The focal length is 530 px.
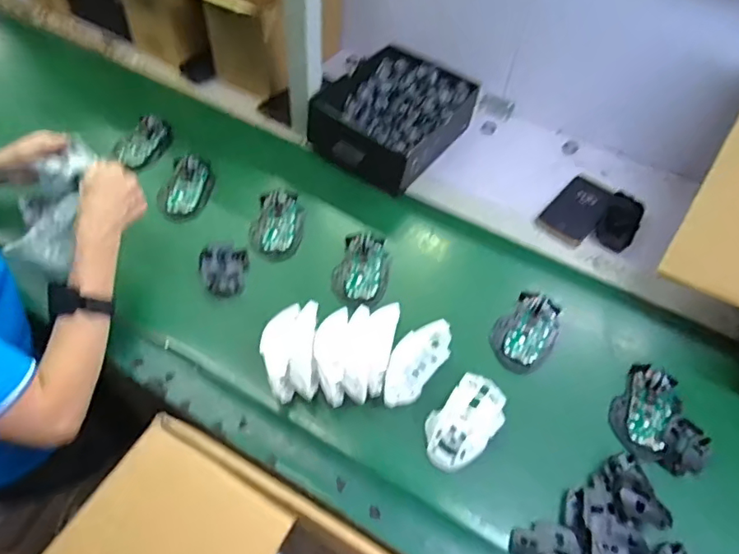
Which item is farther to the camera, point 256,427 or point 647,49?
point 647,49

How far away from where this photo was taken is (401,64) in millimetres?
897

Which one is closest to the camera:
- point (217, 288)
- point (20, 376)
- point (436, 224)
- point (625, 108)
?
point (20, 376)

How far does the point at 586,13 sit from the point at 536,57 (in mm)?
96

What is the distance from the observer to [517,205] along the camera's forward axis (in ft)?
2.674

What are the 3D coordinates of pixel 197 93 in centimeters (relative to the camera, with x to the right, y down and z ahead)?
(-31.1, -33.2, 94.7)

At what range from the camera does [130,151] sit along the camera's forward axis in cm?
82.6

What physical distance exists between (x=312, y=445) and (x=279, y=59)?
1.994 ft

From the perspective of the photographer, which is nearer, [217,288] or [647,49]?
[217,288]

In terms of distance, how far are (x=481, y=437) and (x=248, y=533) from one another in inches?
10.35

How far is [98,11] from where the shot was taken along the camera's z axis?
3.219ft

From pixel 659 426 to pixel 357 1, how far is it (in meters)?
0.866

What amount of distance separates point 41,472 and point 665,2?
1.108 m

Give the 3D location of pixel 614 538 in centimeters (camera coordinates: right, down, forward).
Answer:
(24.5, 26.3, 53.7)

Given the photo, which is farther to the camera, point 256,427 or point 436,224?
point 436,224

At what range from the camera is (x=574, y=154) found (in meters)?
0.913

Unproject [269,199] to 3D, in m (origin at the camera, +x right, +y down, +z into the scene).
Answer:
(-0.148, -0.115, 0.781)

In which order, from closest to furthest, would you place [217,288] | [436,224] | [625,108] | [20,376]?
[20,376], [217,288], [436,224], [625,108]

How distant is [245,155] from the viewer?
0.830 metres

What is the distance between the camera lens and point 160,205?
0.778 metres

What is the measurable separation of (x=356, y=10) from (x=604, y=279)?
0.674 meters

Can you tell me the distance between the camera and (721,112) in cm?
81.2

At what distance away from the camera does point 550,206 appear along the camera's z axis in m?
0.808
